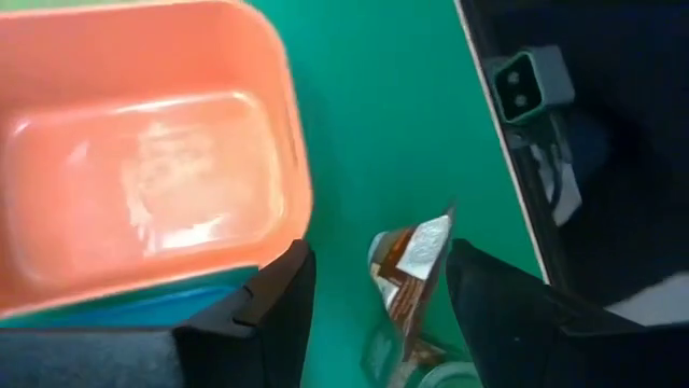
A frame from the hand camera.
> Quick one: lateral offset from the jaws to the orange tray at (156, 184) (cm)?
Something like 14.4 cm left.
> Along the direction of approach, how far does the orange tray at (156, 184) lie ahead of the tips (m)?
That'd be 0.134 m.
